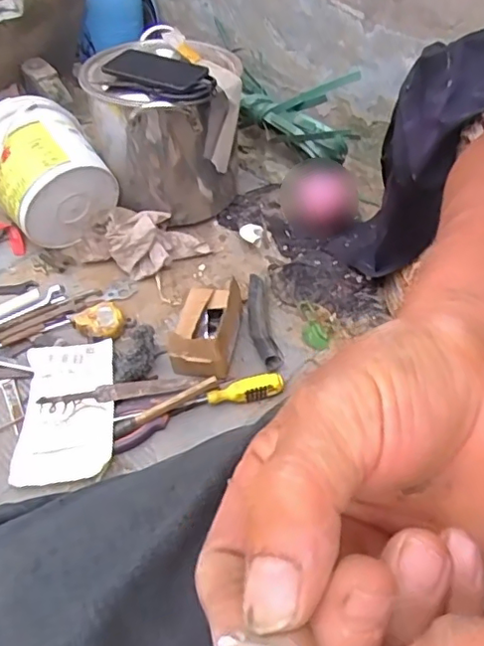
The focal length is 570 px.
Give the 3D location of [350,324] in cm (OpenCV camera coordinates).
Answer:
(16.7, -0.1, 88.3)

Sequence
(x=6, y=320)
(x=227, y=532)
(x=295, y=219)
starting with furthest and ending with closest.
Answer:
1. (x=295, y=219)
2. (x=6, y=320)
3. (x=227, y=532)

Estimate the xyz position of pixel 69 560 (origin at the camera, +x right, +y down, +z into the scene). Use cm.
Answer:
(-7.2, 9.7, 25.2)

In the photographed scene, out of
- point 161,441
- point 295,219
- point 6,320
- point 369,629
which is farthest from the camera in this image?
point 295,219

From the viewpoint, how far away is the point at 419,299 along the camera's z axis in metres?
0.21

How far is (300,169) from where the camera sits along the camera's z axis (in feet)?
3.45

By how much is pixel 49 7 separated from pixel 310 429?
1.14 meters

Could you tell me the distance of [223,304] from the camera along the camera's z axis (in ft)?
2.82

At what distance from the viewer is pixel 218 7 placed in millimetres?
1152

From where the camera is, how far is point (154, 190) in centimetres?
100.2

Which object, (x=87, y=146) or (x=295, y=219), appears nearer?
(x=87, y=146)

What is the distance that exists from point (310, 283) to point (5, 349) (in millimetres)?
472

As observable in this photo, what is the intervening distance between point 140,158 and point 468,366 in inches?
41.74

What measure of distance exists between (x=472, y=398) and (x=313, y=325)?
2.361ft

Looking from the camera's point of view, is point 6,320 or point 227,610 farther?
point 6,320

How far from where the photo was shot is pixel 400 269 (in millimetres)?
833

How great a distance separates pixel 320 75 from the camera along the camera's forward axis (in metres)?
1.10

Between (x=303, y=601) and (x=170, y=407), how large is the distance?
0.65m

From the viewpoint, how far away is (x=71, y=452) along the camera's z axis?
2.440ft

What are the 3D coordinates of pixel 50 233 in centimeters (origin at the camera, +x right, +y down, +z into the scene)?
(-31.9, -15.1, 93.3)

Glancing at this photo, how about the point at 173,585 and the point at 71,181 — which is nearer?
the point at 173,585

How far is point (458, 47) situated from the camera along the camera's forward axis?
2.012 ft

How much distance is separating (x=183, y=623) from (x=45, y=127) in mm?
833
